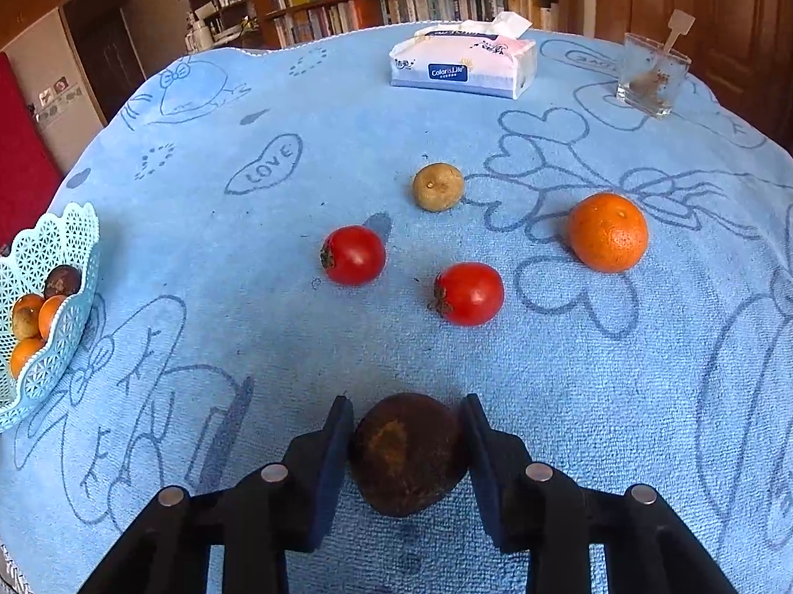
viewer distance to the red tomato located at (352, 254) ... 6.0 in
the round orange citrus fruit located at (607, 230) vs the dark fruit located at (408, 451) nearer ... the dark fruit
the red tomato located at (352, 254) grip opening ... 1.1 in
